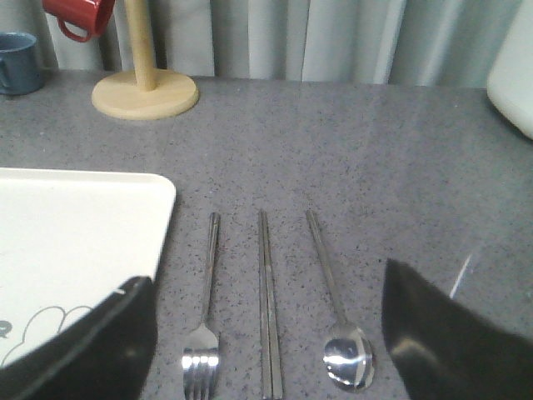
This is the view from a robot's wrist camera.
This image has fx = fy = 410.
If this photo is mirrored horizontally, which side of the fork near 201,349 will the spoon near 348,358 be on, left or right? left
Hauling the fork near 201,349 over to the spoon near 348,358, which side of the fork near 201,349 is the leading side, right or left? right
